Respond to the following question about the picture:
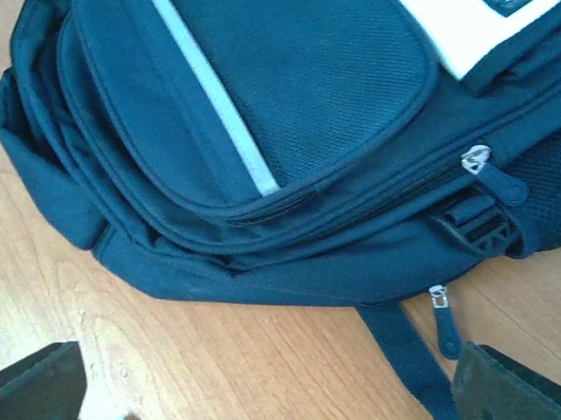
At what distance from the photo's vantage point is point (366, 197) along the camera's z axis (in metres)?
0.216

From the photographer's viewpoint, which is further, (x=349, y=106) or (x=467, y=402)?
(x=349, y=106)

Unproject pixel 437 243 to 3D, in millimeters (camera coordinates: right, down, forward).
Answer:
(82, 18, 220)

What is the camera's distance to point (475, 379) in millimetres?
82

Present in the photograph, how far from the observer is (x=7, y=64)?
1.161 feet

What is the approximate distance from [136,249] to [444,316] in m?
0.178

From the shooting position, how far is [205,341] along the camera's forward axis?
251mm

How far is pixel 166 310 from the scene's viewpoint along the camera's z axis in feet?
0.852

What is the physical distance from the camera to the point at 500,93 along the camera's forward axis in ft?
0.691

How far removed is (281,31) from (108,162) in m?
0.121

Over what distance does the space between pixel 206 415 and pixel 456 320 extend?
6.18 inches

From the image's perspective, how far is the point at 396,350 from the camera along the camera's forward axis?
24.1 cm

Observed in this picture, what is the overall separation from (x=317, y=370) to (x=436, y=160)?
13.5cm

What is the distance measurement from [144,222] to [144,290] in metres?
0.048

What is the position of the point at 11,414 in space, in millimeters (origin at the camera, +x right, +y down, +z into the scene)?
(-44, 33, 64)

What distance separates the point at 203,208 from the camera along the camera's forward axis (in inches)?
8.26

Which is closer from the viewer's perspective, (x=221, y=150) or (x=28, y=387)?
(x=28, y=387)

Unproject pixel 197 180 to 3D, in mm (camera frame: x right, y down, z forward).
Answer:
(-43, -15, 213)

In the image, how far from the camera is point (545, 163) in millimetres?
224

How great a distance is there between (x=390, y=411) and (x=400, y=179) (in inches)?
5.08
